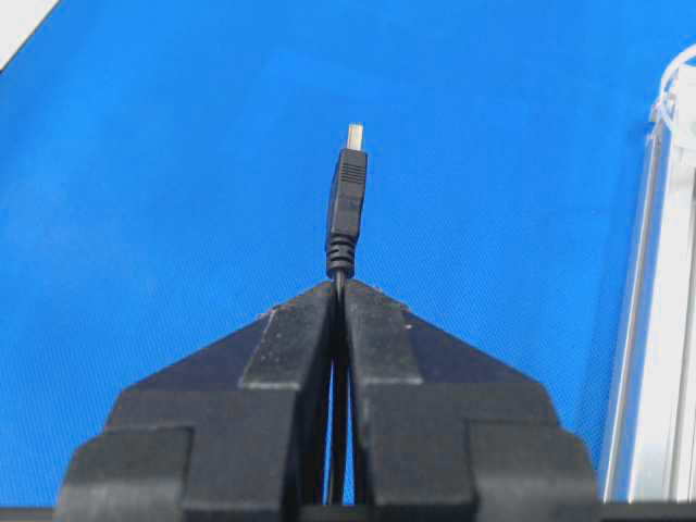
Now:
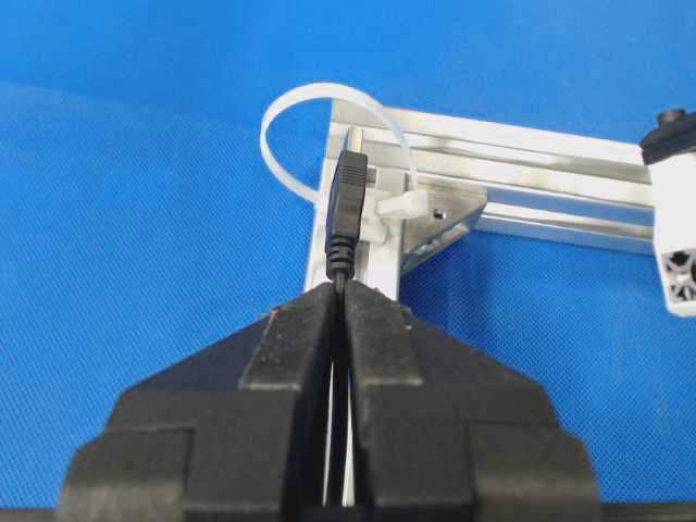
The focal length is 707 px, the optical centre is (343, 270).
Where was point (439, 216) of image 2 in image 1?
out of view
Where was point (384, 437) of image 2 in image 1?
on the gripper
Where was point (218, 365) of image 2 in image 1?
on the gripper
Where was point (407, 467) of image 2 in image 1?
on the gripper
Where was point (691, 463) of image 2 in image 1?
out of view
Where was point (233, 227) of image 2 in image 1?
[579, 159]
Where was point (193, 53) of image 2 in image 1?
[544, 20]
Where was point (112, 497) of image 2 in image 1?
on the gripper
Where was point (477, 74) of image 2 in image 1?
out of view
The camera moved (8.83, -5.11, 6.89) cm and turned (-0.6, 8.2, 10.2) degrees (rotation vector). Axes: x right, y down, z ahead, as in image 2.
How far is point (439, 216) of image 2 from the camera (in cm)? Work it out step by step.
Same point in image 1: out of view, so can't triangulate
Depth by eye ≈ 24.0 cm
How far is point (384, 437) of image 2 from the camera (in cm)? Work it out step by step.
Same point in image 1: it moves with the camera, so can't triangulate
Depth by eye ≈ 8.2 cm
